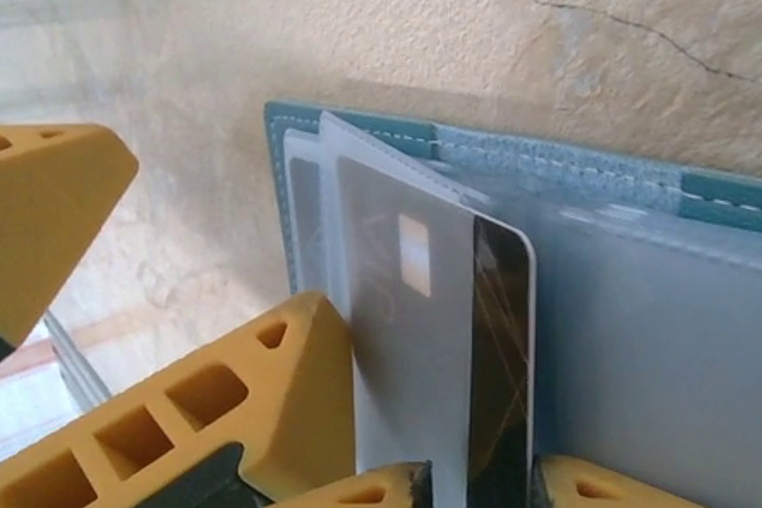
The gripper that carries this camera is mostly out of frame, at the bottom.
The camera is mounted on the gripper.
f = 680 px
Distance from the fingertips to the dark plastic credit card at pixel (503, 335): 2.3 cm.
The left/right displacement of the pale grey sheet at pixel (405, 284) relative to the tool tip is 1.2 cm to the left.
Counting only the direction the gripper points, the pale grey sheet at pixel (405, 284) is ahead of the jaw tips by 2.4 cm.
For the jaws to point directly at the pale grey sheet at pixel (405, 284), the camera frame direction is up.
